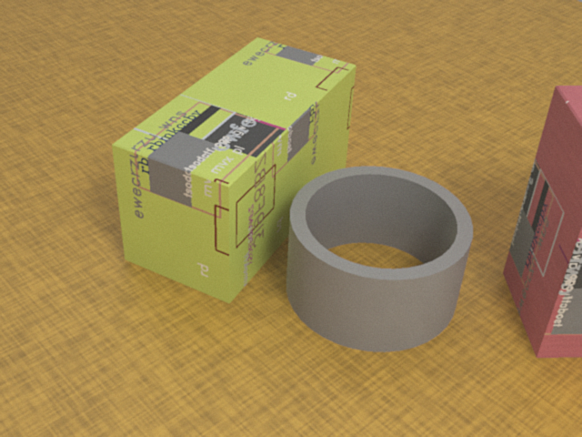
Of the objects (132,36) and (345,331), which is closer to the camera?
(345,331)

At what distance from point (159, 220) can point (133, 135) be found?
0.147 feet

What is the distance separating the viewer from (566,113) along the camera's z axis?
1.162 ft

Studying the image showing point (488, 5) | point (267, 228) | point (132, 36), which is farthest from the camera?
point (488, 5)

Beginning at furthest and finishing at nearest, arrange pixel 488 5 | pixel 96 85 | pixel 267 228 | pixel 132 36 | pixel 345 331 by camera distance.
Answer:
pixel 488 5, pixel 132 36, pixel 96 85, pixel 267 228, pixel 345 331

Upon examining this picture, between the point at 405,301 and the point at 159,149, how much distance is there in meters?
0.138

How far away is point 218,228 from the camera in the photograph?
384 mm

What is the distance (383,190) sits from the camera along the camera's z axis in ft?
1.418

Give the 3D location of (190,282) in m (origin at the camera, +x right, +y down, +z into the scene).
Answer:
(-0.053, 0.034, 0.417)

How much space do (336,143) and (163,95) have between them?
0.534 feet

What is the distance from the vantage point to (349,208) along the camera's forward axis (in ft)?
1.438

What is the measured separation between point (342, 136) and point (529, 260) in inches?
5.58

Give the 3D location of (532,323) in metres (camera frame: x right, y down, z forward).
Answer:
(0.120, 0.052, 0.396)

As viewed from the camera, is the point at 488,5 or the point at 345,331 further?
the point at 488,5

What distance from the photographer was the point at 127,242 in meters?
0.425

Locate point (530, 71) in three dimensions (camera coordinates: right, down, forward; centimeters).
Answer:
(19.1, -11.7, 63.2)

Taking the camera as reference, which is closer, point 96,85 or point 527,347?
point 527,347

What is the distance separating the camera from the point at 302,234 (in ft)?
1.258

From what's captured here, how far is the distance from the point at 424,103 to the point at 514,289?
206mm

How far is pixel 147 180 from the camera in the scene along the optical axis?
390 mm

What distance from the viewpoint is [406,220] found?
43.9cm

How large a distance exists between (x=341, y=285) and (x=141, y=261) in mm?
120

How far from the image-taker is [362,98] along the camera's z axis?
0.586 metres
